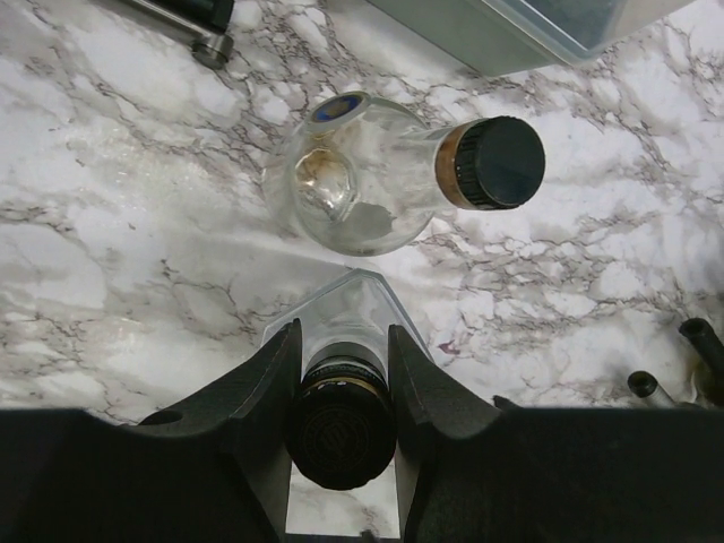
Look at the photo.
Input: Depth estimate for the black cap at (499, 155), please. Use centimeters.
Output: 13.3 centimeters
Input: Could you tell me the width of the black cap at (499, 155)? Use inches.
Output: 1.1 inches
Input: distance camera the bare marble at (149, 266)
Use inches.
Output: 13.2 inches
